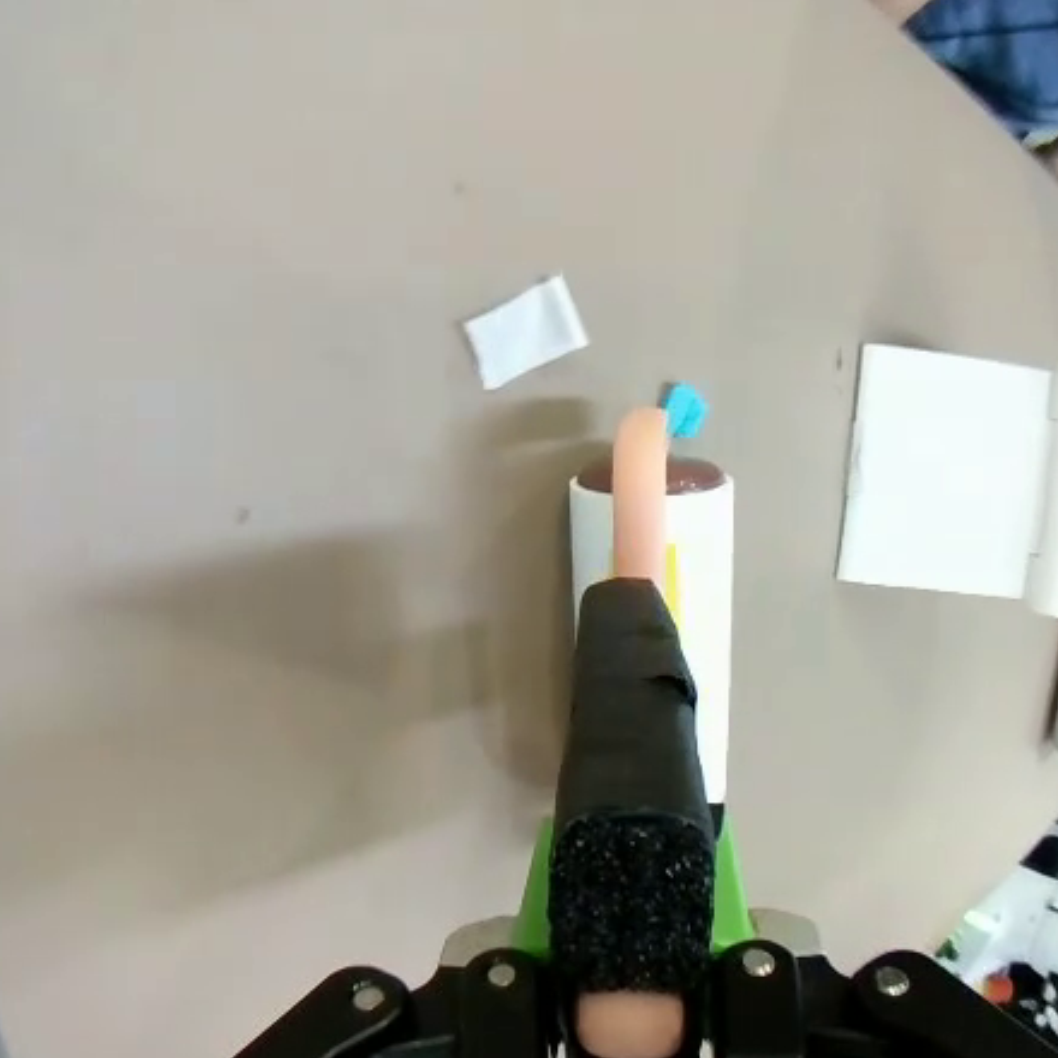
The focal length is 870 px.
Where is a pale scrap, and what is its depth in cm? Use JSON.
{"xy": [525, 333], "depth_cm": 22.8}
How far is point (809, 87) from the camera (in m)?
0.293
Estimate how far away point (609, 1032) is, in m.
0.094
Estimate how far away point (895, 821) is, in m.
0.475
